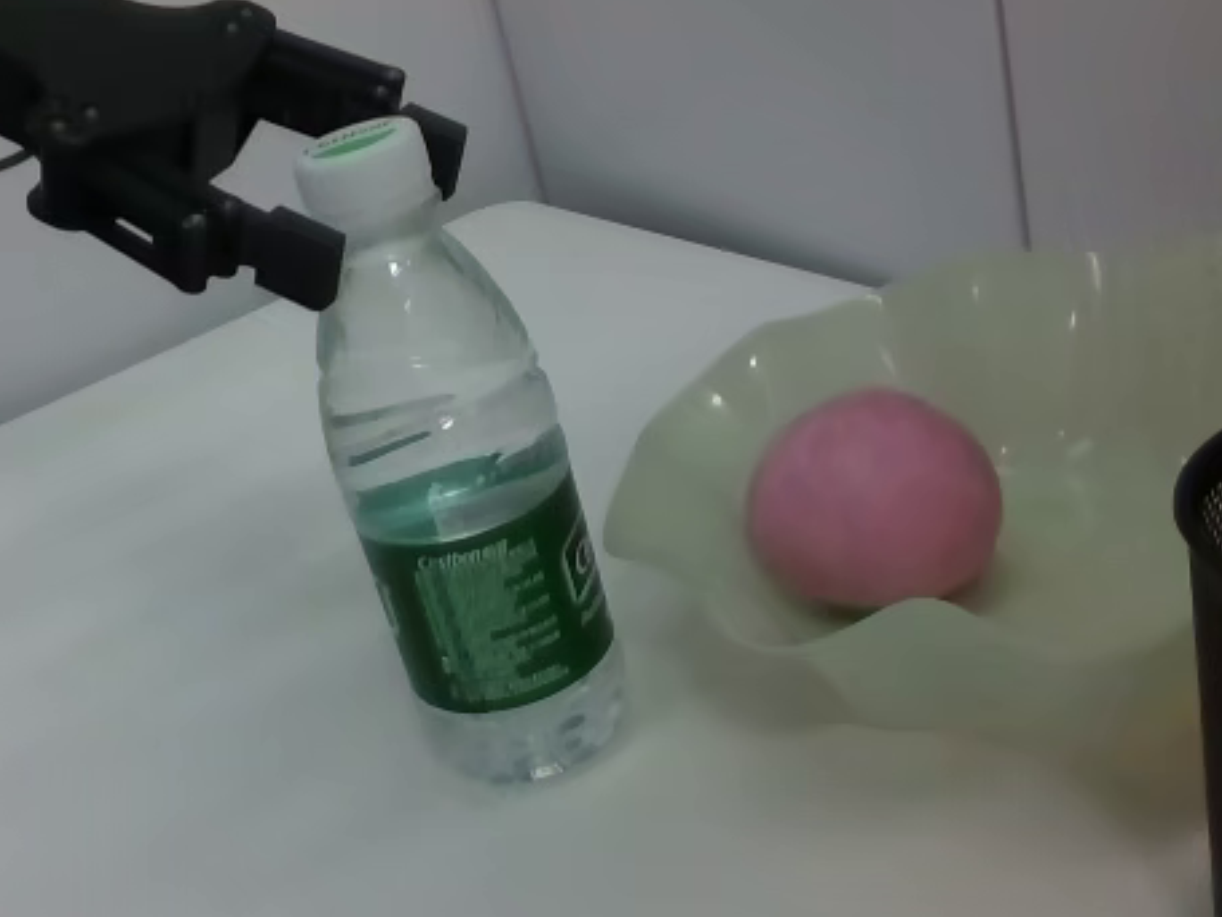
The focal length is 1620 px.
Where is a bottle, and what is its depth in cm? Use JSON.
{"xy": [435, 390], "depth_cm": 38.6}
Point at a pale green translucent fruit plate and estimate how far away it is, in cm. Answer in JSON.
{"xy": [1089, 365], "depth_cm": 48.7}
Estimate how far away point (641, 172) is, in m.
0.803
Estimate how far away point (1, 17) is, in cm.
39.5
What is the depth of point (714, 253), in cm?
74.0
